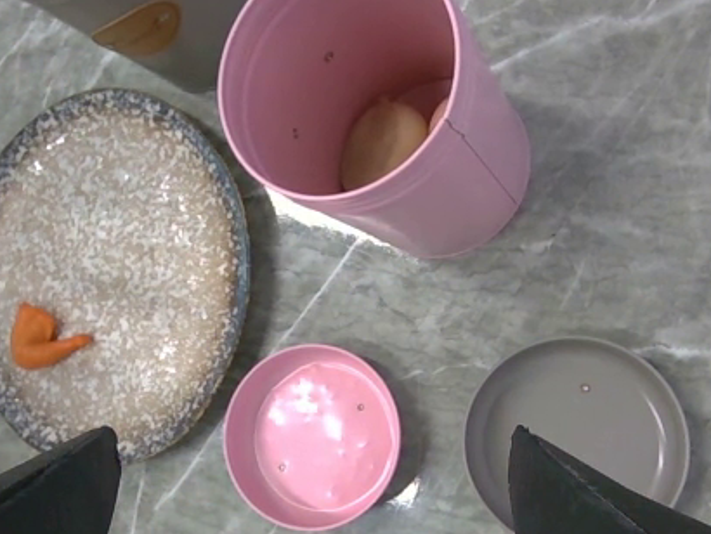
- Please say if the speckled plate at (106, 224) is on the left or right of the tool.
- Left.
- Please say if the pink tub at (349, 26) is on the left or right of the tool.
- Right.
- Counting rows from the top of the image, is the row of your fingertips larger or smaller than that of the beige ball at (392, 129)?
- Larger.
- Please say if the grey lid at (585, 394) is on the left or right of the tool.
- Right.
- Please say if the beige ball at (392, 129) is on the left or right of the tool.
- Right.
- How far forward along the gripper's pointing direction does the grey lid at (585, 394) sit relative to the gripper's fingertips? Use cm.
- 14.3 cm.
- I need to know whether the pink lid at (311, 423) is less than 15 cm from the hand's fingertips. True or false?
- False.
